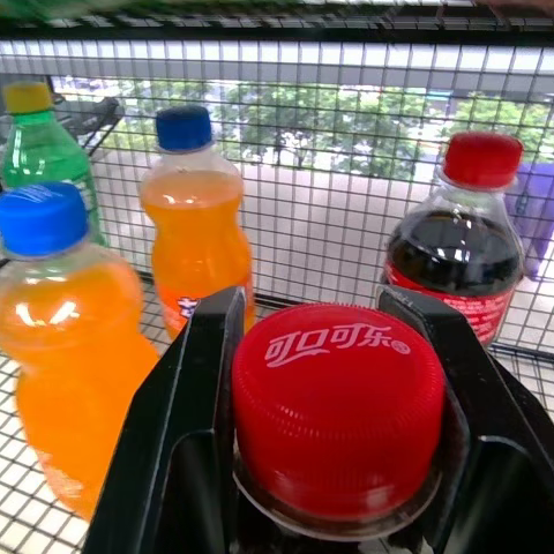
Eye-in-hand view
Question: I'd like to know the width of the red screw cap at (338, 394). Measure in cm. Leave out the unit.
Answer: 2.8

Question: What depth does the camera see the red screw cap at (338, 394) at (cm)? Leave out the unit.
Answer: 6.1

